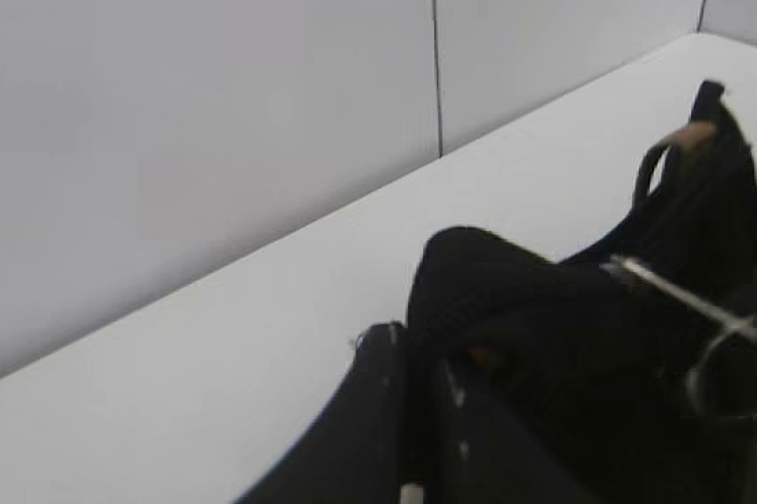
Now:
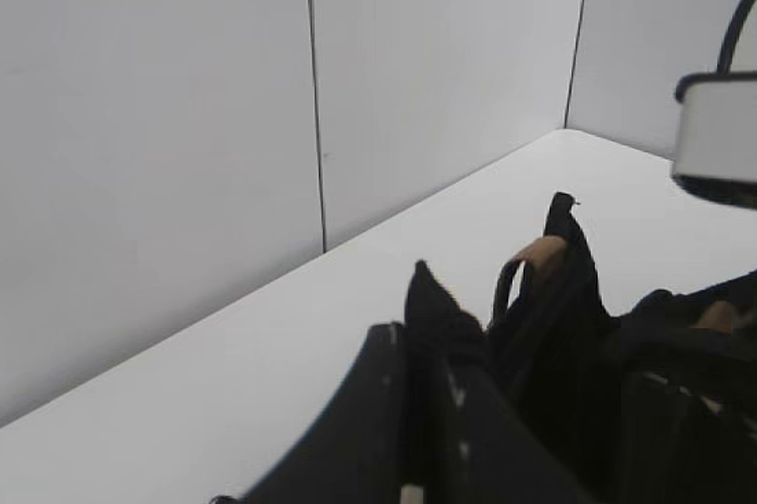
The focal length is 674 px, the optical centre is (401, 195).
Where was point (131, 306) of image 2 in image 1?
[259, 201]
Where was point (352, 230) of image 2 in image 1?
[470, 134]
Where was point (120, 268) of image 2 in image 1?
[248, 163]
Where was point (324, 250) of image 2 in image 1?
[441, 154]
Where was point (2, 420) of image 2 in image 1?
[148, 300]
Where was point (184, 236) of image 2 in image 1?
[307, 135]
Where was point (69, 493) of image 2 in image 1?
[210, 367]
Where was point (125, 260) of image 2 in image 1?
[253, 156]
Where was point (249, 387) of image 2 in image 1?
[370, 281]
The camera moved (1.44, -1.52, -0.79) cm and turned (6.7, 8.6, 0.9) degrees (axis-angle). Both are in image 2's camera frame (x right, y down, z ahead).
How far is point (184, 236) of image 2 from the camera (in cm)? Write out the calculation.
Same point in image 1: (307, 135)
Lens distortion: small
Corrected for the turn = (307, 135) rotated by (-6.7, -8.6, -0.9) degrees = (201, 216)
Disparity in y = 216 - 236 = -20 px
Pixels from centre = 216 - 195 = 21 px
Depth = (focal length * move down - pixels from centre * move ahead) / disparity = (674 * (-1.52) - 21 * (-0.79)) / (-20) = (-1024.48 - (-16.59)) / (-20) = -1007.89 / (-20) = 50.4 cm
